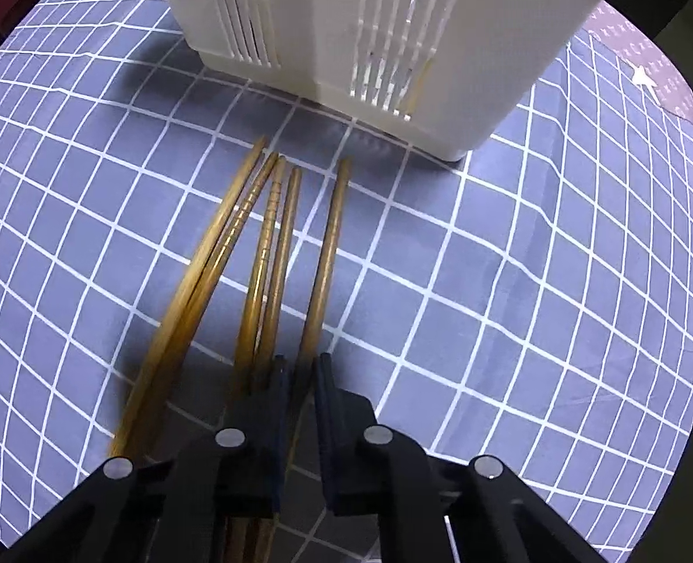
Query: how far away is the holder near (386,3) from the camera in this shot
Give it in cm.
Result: 7.4
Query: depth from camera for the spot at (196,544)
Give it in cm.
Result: 4.7
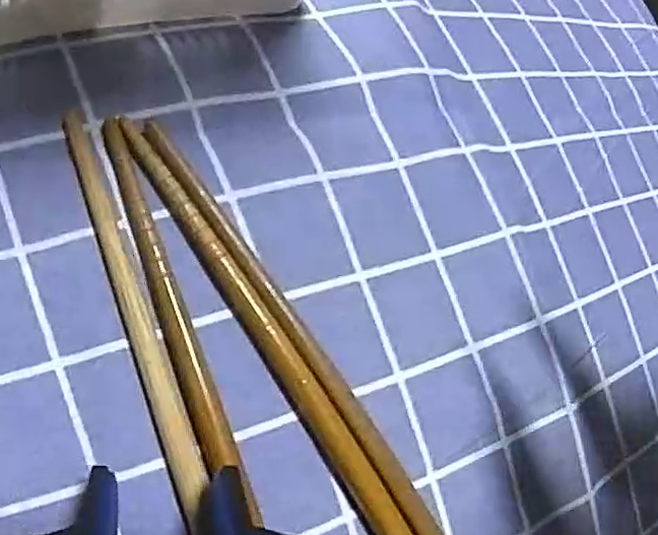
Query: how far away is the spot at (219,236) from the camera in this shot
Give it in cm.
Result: 14.7
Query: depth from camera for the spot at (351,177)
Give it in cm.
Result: 17.1
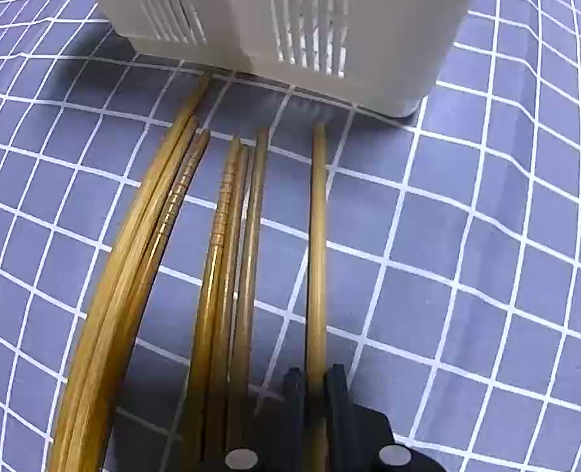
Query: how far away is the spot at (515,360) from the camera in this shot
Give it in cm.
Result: 12.1
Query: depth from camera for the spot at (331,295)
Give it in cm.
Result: 13.2
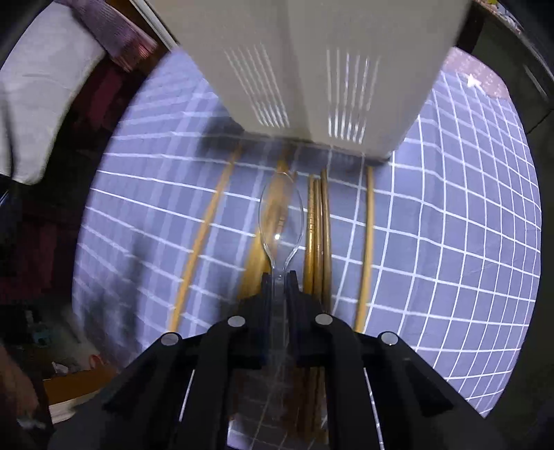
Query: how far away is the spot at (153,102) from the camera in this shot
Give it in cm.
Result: 25.2
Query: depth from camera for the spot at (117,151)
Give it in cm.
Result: 25.1
